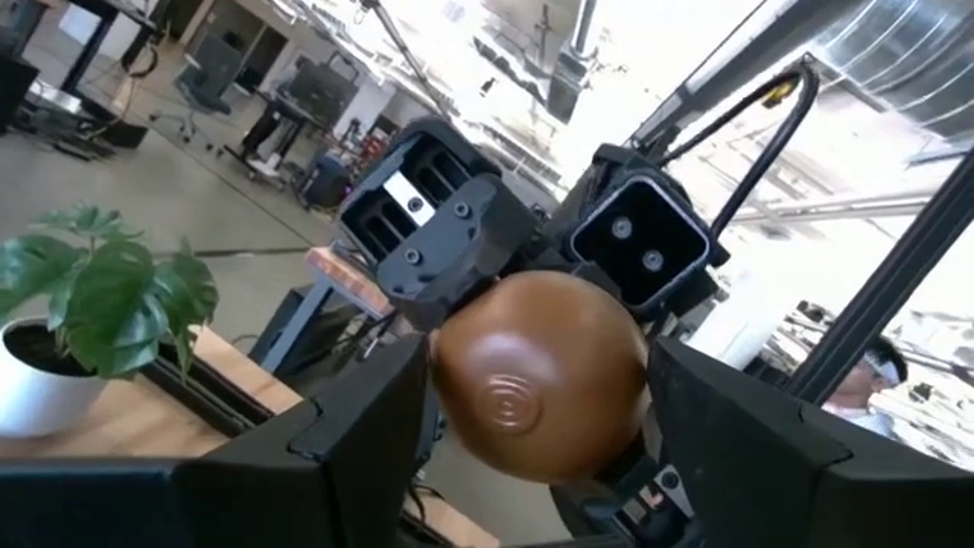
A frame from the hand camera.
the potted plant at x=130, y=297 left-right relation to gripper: left
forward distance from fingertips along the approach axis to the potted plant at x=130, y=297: 11.1 inches
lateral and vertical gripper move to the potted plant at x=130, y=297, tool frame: left 12.3 inches / down 3.9 inches
